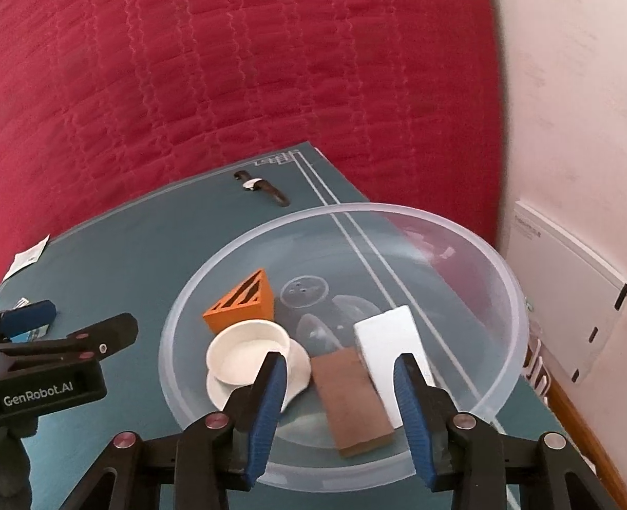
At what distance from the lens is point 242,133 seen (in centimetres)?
58.6

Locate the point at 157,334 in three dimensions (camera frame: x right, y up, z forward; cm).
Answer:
(-13.1, -6.4, 23.6)

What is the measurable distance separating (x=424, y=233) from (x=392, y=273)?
43 millimetres

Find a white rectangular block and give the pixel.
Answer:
(394, 346)

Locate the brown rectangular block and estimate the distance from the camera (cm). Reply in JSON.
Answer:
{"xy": [353, 400], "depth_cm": 14.5}

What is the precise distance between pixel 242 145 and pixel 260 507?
1.963 feet

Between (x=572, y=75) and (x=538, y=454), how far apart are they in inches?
27.95

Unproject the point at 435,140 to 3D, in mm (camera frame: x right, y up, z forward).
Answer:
(272, 265, 654)

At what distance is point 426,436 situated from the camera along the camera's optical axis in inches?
2.67

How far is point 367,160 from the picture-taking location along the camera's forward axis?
652mm

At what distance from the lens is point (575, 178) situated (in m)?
0.494

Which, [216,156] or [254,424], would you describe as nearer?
[254,424]

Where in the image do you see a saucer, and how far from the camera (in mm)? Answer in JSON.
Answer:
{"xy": [299, 370], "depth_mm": 166}

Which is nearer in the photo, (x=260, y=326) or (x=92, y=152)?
(x=260, y=326)

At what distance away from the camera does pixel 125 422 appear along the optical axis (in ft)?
0.548

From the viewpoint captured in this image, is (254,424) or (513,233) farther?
(513,233)

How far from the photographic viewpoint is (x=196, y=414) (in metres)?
0.136

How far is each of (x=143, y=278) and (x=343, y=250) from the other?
0.220 meters

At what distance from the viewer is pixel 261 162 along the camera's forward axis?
0.564m

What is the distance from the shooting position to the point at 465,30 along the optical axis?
20.70 inches
